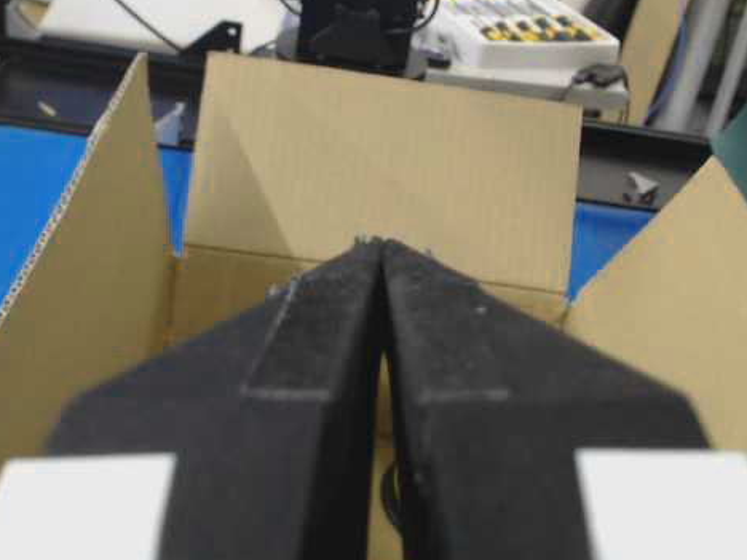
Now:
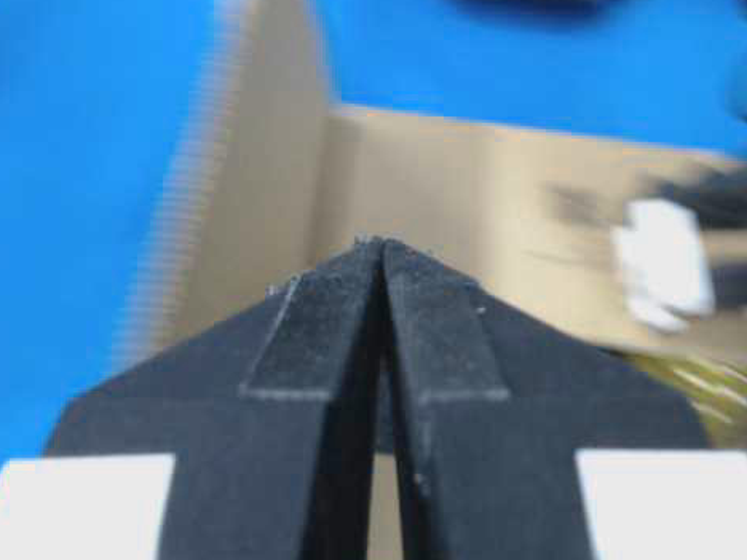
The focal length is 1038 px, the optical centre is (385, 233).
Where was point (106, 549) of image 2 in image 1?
on the gripper
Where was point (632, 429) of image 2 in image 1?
on the gripper
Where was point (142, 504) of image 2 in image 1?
on the gripper
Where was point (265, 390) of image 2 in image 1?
on the gripper
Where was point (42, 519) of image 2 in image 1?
on the gripper
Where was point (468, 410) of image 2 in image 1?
on the gripper
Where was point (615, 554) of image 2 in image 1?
on the gripper
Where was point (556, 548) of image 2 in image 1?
on the gripper
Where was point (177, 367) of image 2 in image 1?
on the gripper
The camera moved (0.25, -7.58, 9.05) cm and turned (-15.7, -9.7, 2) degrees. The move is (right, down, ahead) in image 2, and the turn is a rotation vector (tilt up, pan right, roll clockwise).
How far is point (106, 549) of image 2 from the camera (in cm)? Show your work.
Same point in image 1: it moves with the camera, so can't triangulate
Depth by eye ≈ 7.8 cm
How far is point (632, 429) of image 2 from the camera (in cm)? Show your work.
Same point in image 1: it moves with the camera, so can't triangulate
Depth by eye ≈ 8.8 cm
